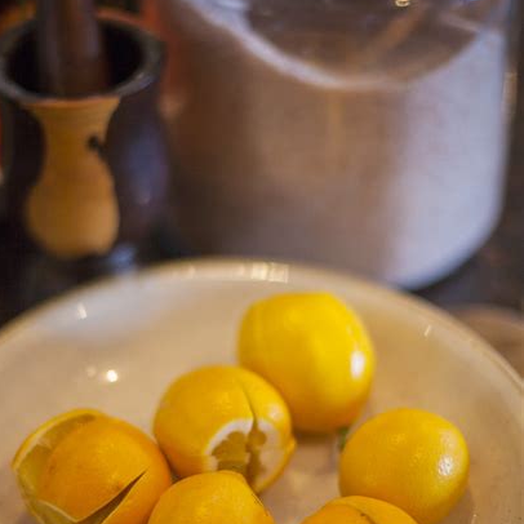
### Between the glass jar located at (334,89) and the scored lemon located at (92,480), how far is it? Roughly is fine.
The distance is about 25 cm.

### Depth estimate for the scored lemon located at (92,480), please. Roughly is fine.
Depth: 67 cm.

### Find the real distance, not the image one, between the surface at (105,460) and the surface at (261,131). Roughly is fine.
About 23 cm, straight-line.

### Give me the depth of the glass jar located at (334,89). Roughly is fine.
That's 79 cm.

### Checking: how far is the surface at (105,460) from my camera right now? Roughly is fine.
Estimated at 67 cm.

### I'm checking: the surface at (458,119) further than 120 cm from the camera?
no

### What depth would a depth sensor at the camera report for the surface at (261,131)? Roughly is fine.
Estimated at 82 cm.

